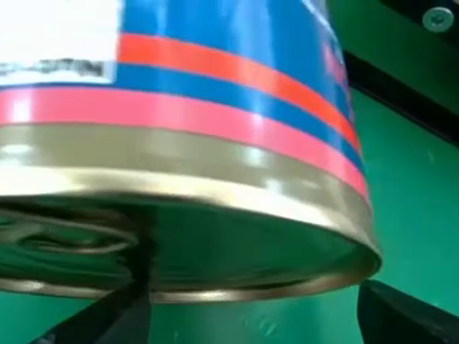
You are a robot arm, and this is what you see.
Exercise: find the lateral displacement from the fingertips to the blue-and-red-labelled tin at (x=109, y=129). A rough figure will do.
Left by 1in.
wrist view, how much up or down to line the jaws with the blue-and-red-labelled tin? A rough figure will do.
Up by 2in.
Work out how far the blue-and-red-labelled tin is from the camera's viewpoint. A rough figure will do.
2in.
